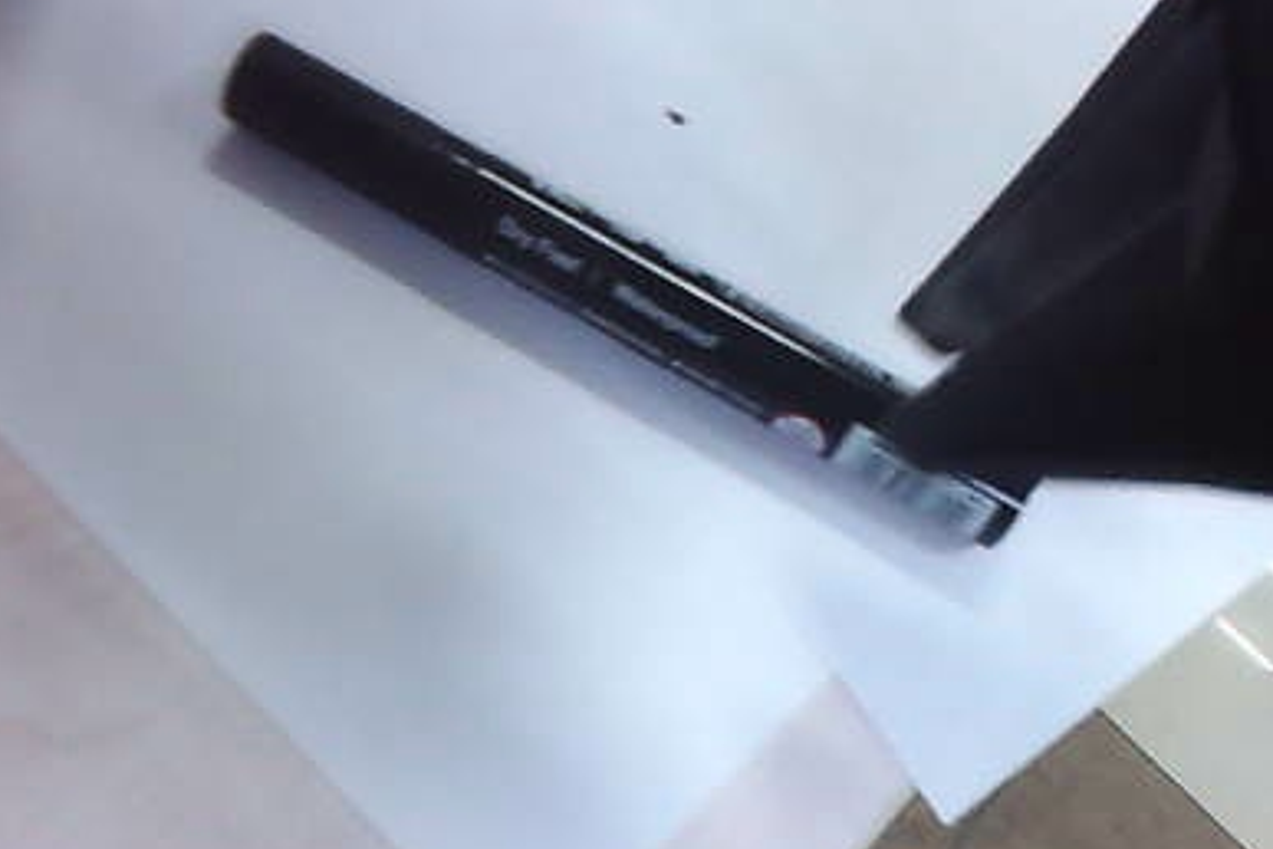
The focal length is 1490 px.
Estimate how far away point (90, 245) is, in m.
0.217
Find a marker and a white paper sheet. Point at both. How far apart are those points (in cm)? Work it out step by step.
Marker: at (685, 320), depth: about 23.2 cm
White paper sheet: at (524, 590), depth: about 21.9 cm
Offset across the image: about 4.8 cm
Depth offset = 23.2 - 21.9 = 1.3 cm
Total distance = sqrt(offset across the image^2 + depth offset^2) = sqrt(4.8^2 + 1.3^2) = 5.0 cm
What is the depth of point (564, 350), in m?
0.238
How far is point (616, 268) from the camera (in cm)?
23.1
